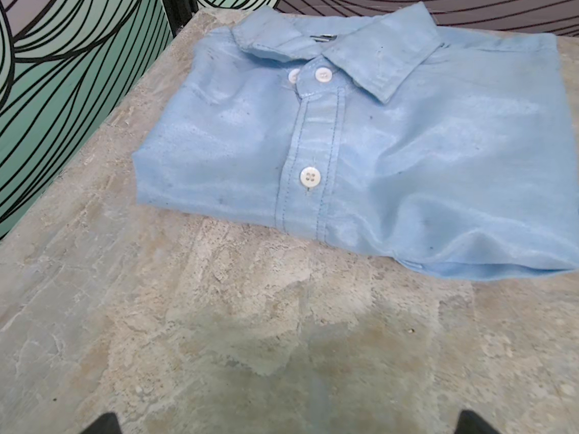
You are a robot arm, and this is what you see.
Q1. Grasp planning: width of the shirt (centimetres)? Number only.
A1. 23.8

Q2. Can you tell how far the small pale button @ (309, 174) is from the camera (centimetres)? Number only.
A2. 19.7

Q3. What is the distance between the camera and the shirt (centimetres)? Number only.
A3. 20.6

